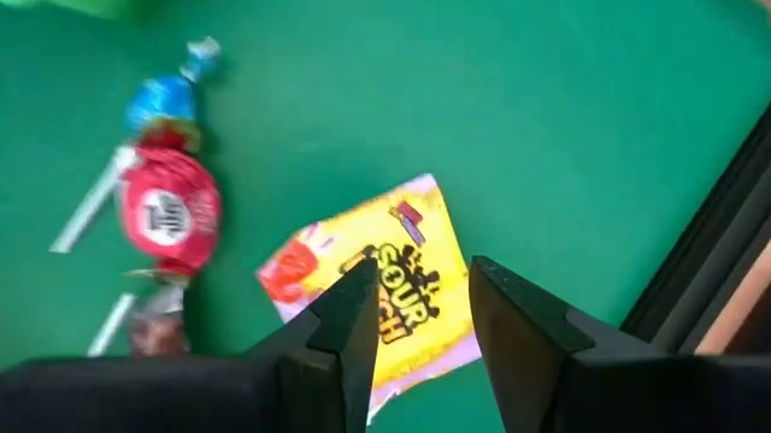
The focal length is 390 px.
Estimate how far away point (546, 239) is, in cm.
16.9
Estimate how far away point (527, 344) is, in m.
0.072
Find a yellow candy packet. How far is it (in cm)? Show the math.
Pixel: (404, 271)
Endpoints: (338, 215), (435, 378)
Size in pixels = sqrt((435 - 338)**2 + (378 - 215)**2) = 190 px
Actual size ~ 7.9 cm
Distance = focal length * actual size / size in pixels = 390 * 7.9 / 190 = 16.2 cm
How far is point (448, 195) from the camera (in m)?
0.163
